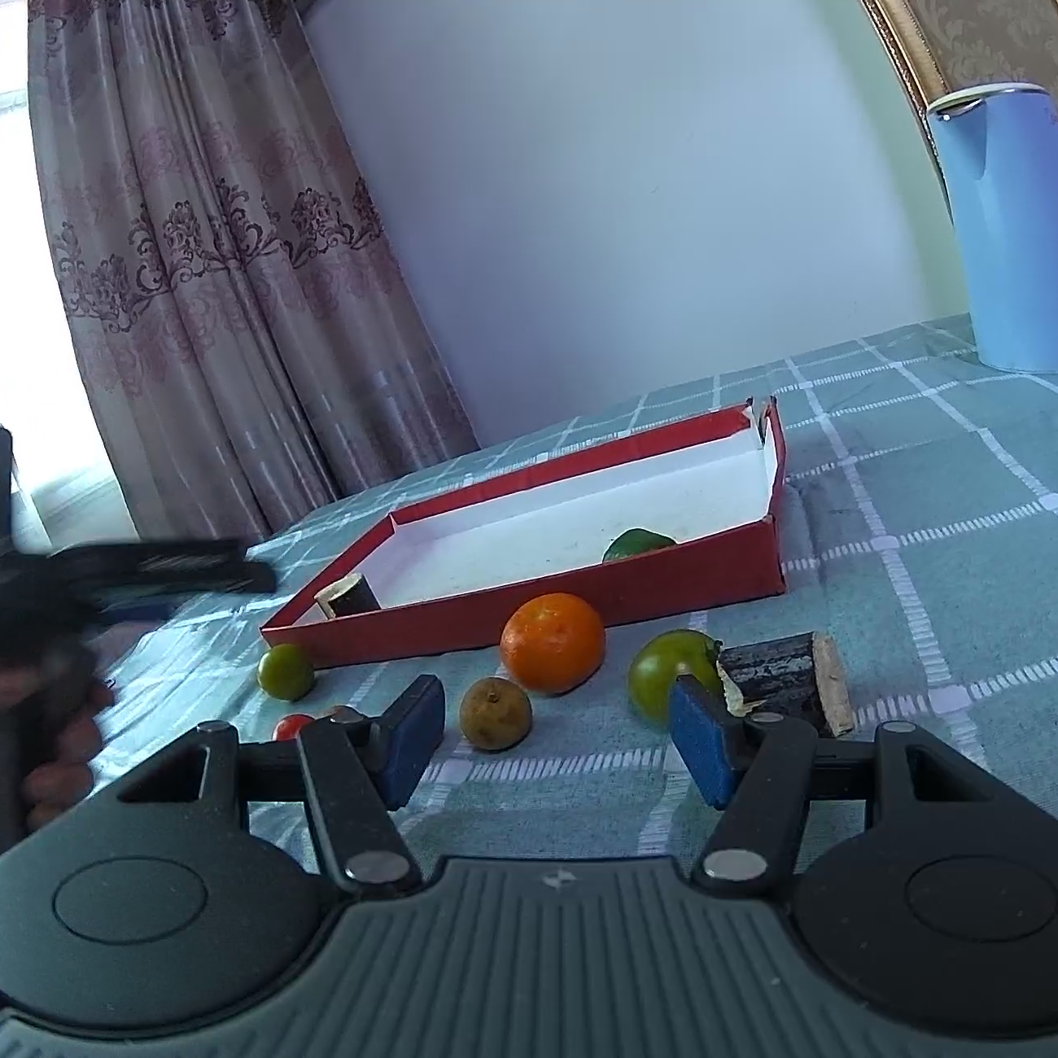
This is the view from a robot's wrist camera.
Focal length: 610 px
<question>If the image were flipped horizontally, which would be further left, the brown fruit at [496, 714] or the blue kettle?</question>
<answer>the blue kettle</answer>
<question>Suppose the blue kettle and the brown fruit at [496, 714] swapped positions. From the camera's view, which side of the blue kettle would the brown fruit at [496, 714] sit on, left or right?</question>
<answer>right</answer>
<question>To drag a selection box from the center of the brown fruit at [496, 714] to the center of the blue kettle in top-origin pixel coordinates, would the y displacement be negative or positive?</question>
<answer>negative</answer>
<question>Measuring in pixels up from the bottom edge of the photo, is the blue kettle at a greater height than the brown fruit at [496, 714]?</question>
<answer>yes</answer>
